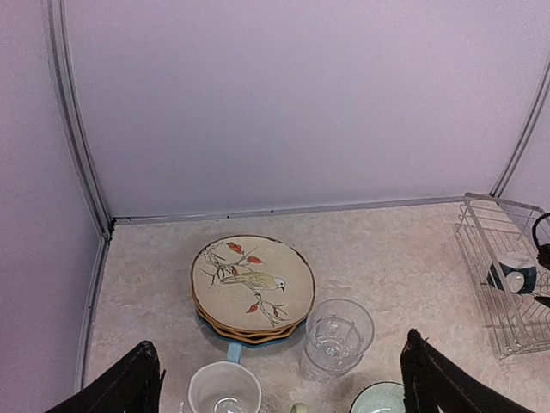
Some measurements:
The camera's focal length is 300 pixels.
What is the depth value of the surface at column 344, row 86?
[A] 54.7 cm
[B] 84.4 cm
[A]
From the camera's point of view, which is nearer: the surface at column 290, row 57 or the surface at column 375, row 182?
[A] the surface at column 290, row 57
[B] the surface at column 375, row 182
[A]
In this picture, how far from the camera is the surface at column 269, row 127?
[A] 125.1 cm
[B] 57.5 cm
[B]
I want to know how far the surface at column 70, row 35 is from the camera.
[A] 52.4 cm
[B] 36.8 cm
[B]
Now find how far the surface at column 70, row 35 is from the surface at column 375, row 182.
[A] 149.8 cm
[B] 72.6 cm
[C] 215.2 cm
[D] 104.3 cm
[B]
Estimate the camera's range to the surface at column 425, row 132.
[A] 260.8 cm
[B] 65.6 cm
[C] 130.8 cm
[B]
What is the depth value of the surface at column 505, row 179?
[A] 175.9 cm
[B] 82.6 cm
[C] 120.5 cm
[B]
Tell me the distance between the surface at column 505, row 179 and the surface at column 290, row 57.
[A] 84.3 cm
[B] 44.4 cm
[A]
